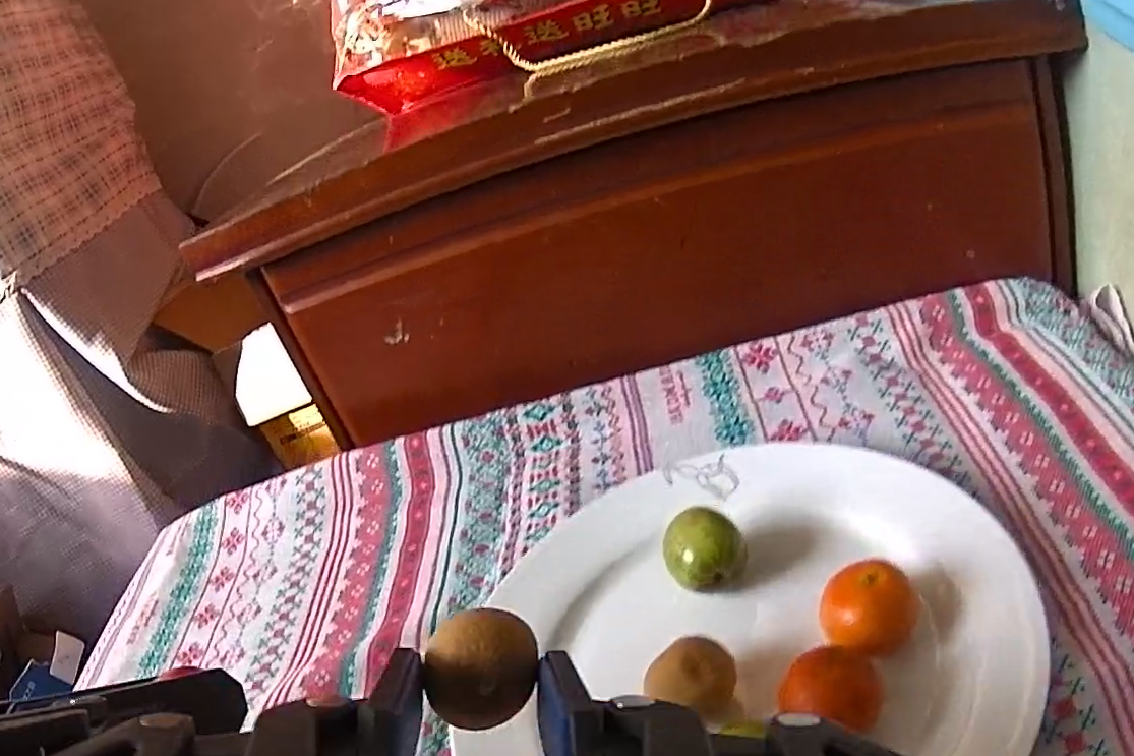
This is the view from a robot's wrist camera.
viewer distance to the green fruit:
10 inches
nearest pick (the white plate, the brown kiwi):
the brown kiwi
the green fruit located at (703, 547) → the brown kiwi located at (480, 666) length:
6 inches
